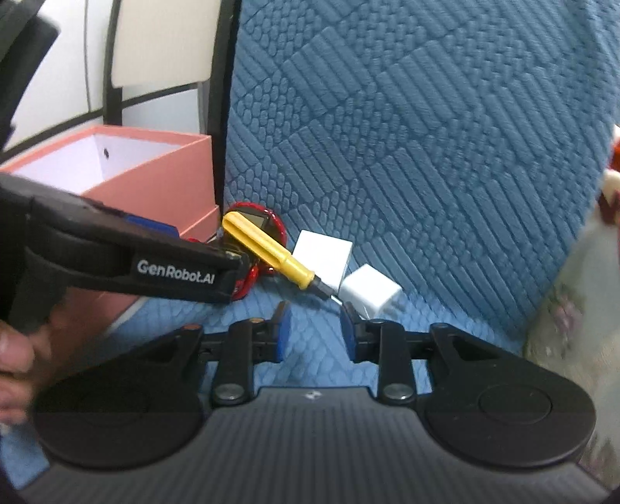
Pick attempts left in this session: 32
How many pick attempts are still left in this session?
There are 32 pick attempts left in this session.

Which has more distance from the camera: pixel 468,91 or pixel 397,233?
Pixel 397,233

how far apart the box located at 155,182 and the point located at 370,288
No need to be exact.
8 in

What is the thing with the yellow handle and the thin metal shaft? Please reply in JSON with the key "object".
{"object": "screwdriver"}

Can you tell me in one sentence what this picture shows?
A black gripper faces a blue quilted surface holding a few small items, including a hand tool and two white blocks, with a pink box off to the left.

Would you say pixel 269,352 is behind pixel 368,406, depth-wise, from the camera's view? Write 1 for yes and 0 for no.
1

